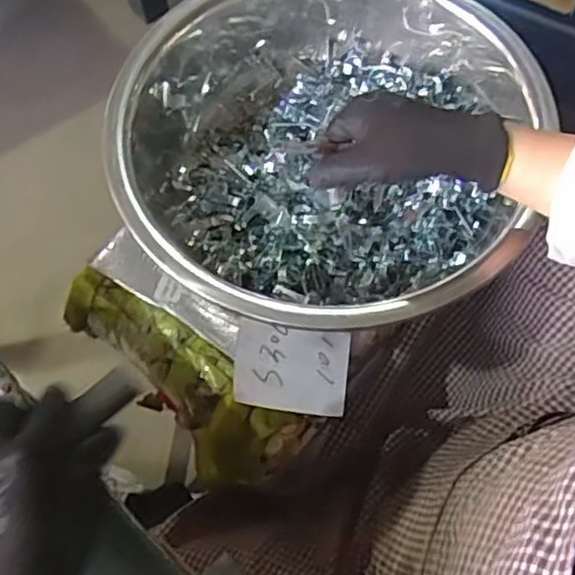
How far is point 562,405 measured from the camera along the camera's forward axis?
20.70 inches

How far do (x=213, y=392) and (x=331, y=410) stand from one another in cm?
10.5

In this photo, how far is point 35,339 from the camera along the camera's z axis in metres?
1.26

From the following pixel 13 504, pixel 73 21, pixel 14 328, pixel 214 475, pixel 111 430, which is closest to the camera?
pixel 13 504

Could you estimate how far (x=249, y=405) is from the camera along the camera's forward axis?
569 millimetres

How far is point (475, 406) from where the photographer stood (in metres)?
0.61

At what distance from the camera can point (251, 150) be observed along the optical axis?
2.176 ft

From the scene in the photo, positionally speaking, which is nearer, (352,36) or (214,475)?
(214,475)

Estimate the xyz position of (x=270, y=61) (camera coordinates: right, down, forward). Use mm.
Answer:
(-17, -239, 704)

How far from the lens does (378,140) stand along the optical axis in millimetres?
473

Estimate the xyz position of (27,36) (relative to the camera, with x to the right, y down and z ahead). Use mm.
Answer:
(-566, -548, 1495)

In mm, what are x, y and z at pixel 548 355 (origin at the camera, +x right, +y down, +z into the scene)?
(229, 59, 564)

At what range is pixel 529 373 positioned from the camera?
0.57 metres

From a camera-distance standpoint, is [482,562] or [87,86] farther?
[87,86]

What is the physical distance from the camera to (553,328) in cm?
56.7

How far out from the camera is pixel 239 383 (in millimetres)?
578

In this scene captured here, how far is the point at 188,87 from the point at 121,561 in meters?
0.46

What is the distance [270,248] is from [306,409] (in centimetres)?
14.6

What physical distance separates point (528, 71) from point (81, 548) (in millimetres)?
522

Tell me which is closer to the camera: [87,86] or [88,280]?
[88,280]

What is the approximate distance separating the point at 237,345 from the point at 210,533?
0.19 m

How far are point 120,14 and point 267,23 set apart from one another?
3.722 ft

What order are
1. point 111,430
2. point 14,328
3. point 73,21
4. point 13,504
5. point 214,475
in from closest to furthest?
point 13,504
point 111,430
point 214,475
point 14,328
point 73,21
